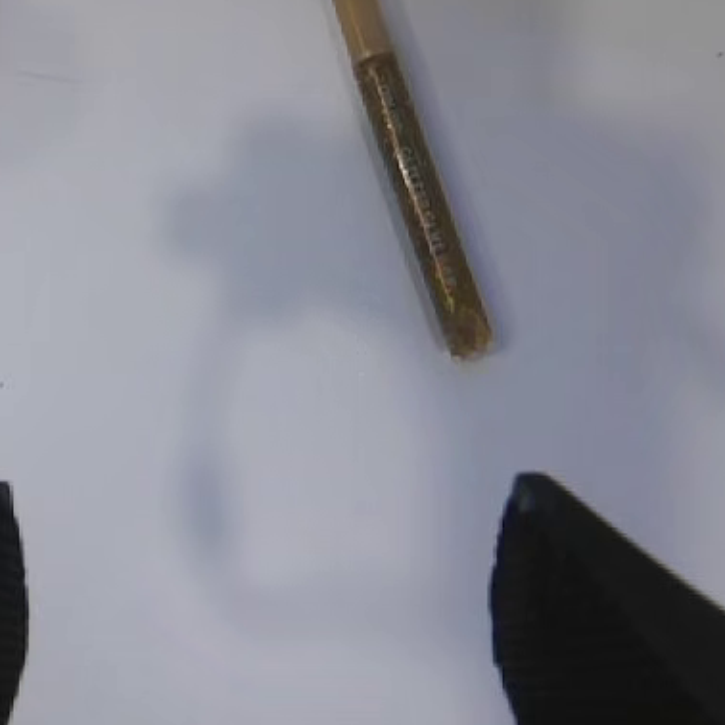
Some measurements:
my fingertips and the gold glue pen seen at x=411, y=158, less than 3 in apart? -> nope
